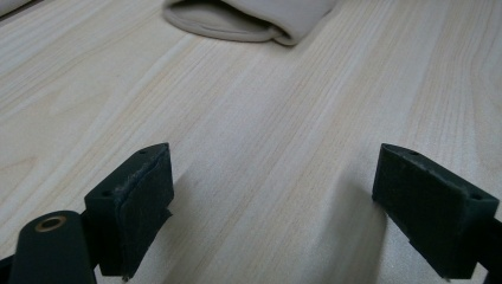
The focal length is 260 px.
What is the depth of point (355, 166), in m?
0.11
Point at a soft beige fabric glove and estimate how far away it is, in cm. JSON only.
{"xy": [231, 20], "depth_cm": 15.3}
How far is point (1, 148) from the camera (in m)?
0.11
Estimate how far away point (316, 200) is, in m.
0.10
